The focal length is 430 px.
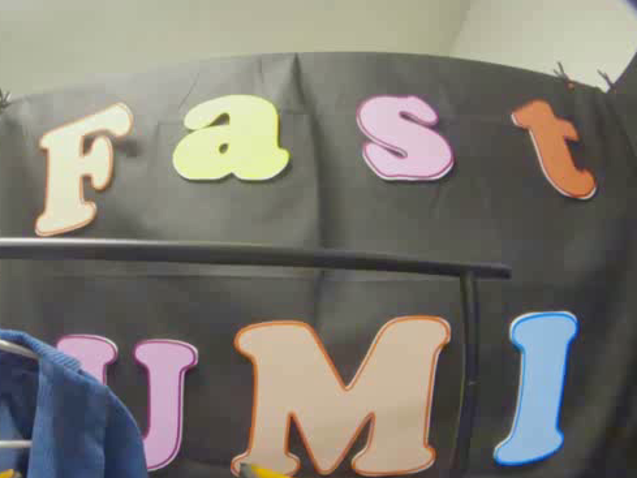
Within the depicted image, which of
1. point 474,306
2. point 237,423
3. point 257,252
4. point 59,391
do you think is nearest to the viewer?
point 59,391

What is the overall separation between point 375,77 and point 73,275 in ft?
2.906

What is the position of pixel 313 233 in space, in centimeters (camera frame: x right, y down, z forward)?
(-0.9, -1.0, 75.8)

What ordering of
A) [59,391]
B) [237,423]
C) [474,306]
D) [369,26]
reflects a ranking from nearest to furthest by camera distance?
[59,391] < [474,306] < [237,423] < [369,26]

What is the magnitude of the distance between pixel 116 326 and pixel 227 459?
0.348 m

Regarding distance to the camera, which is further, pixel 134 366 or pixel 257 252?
pixel 134 366

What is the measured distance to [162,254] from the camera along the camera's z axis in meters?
0.296

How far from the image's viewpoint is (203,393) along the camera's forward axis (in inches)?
24.82

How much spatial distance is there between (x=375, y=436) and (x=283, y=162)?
0.596m

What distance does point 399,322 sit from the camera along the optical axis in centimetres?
66.8

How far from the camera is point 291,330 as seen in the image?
2.143 feet

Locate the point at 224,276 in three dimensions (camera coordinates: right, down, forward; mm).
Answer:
(-165, 75, 712)

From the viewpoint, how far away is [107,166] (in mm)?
849

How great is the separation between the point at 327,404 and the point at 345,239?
0.324 meters

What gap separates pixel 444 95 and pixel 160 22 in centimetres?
83.2

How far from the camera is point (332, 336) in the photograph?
0.662m

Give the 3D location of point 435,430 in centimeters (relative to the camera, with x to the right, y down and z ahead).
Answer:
(22.8, 32.9, 61.3)

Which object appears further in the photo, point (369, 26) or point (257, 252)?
point (369, 26)

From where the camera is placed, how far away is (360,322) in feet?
2.212

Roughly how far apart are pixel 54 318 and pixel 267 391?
470mm

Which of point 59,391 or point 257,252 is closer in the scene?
point 59,391

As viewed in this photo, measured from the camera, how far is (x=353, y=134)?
0.877m

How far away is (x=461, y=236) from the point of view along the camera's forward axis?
0.773 metres
